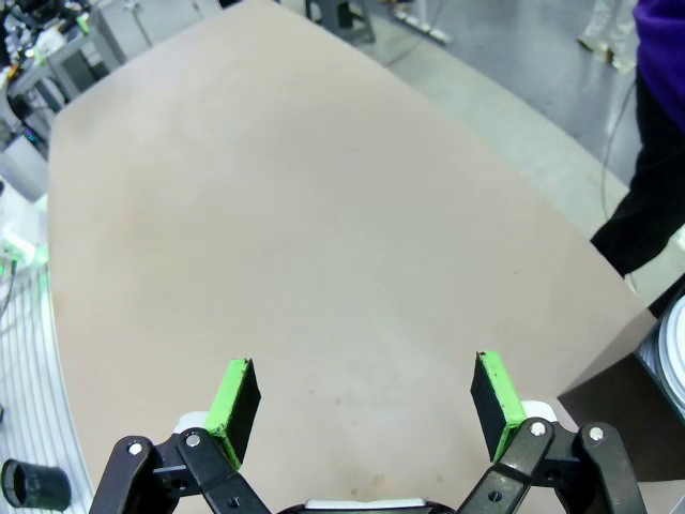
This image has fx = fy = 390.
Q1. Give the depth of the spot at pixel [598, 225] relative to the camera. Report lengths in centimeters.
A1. 132.1

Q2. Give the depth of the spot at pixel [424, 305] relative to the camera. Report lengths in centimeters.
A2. 36.3

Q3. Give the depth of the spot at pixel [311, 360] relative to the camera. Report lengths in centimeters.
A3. 35.6

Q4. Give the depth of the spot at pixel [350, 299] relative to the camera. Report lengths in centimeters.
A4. 37.9

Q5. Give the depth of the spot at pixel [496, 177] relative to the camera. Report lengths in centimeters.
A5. 42.0

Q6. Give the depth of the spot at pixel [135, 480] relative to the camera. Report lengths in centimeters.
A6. 7.3

